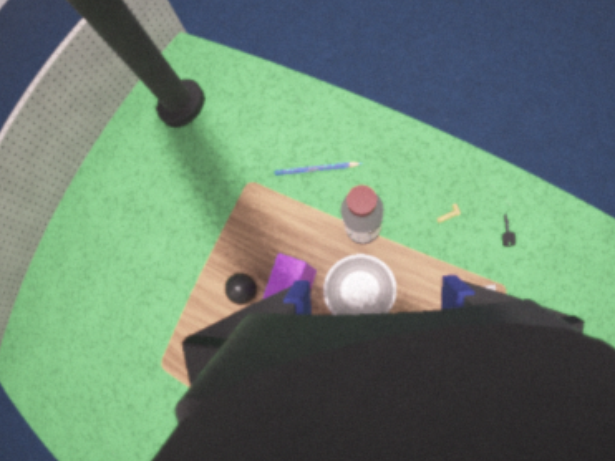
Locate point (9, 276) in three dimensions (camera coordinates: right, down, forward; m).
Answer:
(-0.577, 0.115, 0.504)

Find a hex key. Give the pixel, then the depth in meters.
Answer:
(450, 214), 0.438 meters

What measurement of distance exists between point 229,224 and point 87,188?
309 millimetres

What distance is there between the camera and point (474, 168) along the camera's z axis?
45.1 cm

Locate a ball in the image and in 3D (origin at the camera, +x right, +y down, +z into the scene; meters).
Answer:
(241,289), at (-0.083, 0.074, 0.427)

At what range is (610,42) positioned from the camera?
1.056 metres

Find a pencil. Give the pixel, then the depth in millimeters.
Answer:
(315, 168), 482 millimeters

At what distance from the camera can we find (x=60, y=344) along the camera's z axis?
1.640 ft

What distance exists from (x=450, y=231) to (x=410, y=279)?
0.277 feet

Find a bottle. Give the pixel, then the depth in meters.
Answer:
[362,208], 0.338 meters

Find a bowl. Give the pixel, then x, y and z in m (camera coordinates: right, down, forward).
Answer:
[360,286], at (0.067, 0.072, 0.441)

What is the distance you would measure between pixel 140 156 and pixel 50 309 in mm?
334

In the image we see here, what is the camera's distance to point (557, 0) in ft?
3.774

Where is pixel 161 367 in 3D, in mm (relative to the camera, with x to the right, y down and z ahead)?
(-217, 207, 464)

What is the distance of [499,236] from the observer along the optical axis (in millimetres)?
426

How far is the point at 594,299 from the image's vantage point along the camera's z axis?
378 millimetres

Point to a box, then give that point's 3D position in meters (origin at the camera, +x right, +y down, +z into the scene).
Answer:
(287, 274), at (-0.022, 0.047, 0.373)

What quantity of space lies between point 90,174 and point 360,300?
52.0cm

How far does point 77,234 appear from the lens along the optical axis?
538mm

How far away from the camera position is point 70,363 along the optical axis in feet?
1.604
